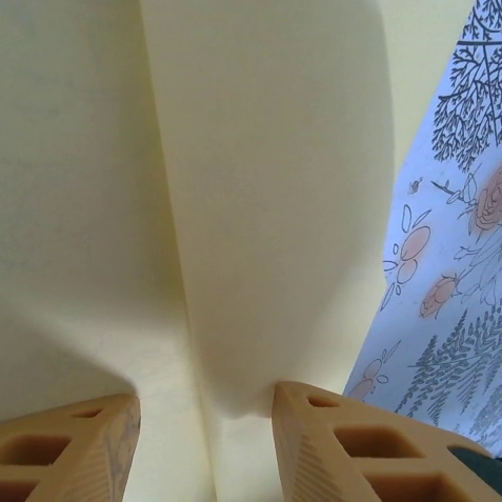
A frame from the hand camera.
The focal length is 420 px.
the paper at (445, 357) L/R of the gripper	right
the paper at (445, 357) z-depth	18.4 centimeters
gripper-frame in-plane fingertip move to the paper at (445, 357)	right by 11.2 centimeters and down by 5.1 centimeters
